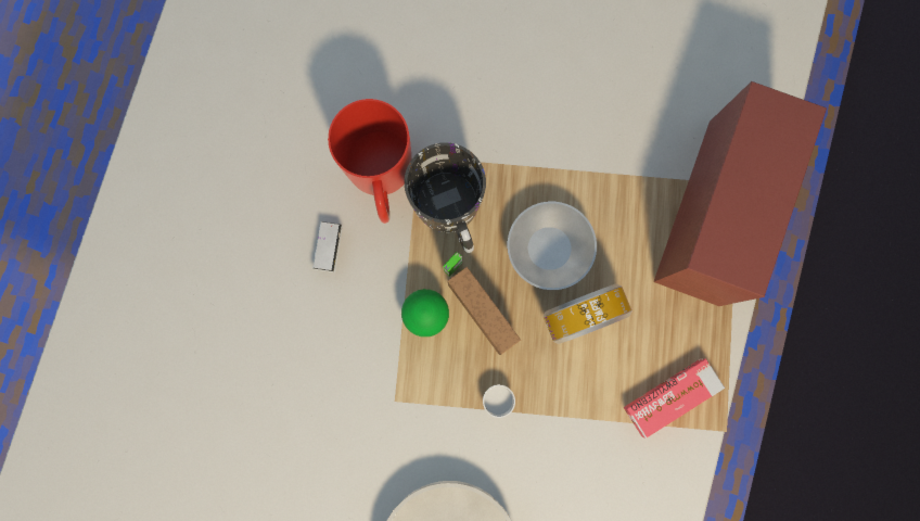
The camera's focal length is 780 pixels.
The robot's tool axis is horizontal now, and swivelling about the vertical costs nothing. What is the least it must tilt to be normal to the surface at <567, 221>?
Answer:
44 deg.
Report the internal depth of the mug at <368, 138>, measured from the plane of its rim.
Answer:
9.4 centimeters.
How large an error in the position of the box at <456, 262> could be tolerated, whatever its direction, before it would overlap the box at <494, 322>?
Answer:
0.7 centimeters.
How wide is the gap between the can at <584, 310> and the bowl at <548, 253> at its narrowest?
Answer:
1.5 centimeters.
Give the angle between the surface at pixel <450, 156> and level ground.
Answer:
87 deg.
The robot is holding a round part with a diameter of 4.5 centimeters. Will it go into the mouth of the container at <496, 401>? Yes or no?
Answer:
No.
